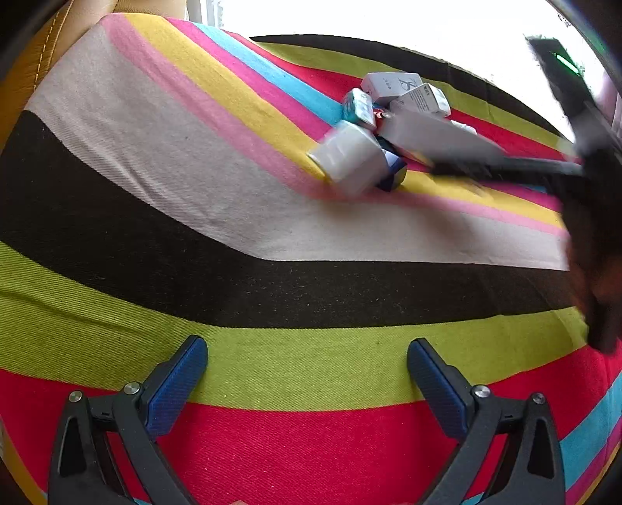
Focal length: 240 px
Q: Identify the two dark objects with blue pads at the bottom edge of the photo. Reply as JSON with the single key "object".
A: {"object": "gripper fingers"}
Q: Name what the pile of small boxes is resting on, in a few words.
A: a striped cloth
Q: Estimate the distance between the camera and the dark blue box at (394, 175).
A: roughly 7.0 inches
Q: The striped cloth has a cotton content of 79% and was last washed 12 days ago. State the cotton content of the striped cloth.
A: 79%
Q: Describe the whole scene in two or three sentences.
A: A pile of small, mostly white boxes and containers sits on a surface covered by a cloth with bold multicoloured stripes. Two dark gripper fingers with blue pads reach in from the bottom edge, and another dark device, blurred by motion, comes in from the right. A tan, stitched surface shows in the top left corner, and bright light comes in at the top.
